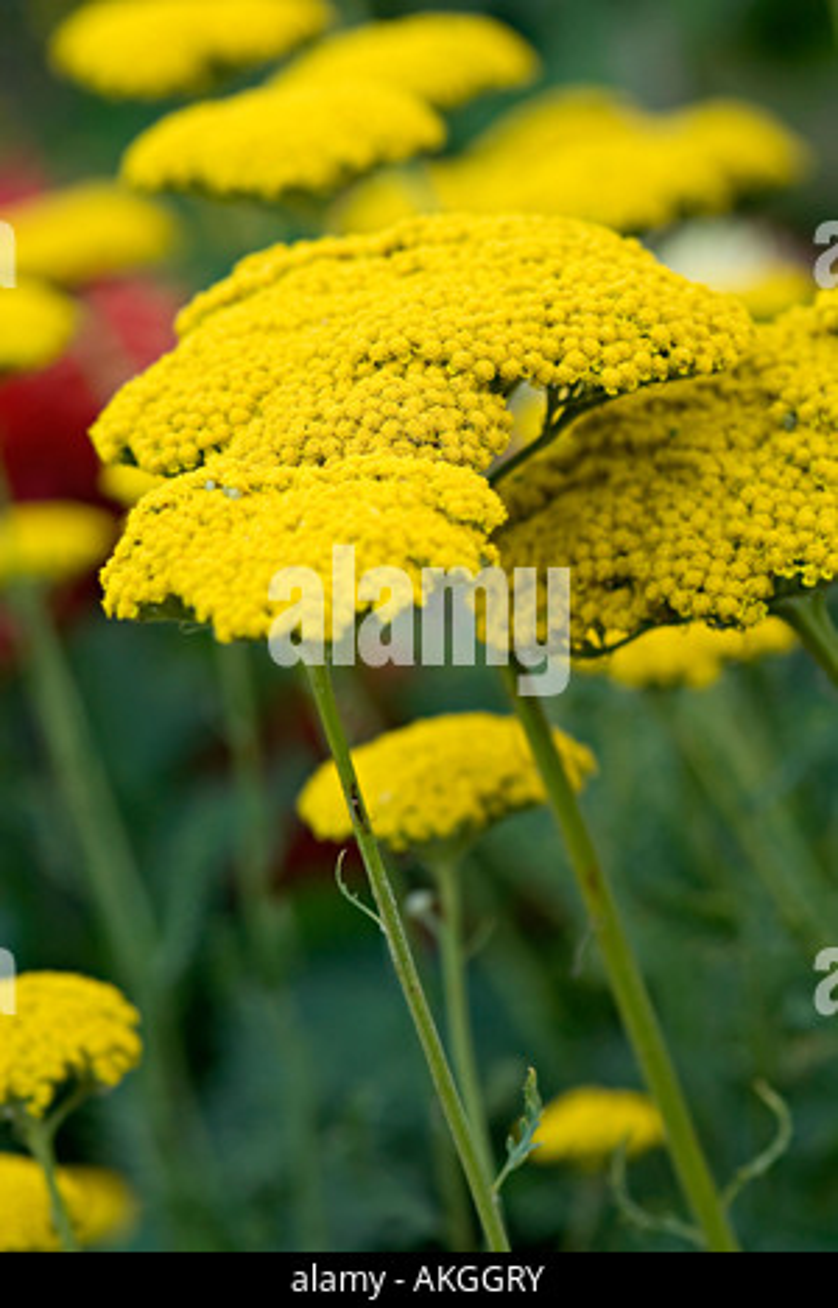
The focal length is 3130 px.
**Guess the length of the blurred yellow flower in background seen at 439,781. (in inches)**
Around 2.5in long.

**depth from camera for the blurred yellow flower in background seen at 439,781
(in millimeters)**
Maybe 667mm.

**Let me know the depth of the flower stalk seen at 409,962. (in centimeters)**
Somewhere near 55.3cm.

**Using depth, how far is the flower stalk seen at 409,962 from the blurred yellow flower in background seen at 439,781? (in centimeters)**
Straight line: 11.7cm.

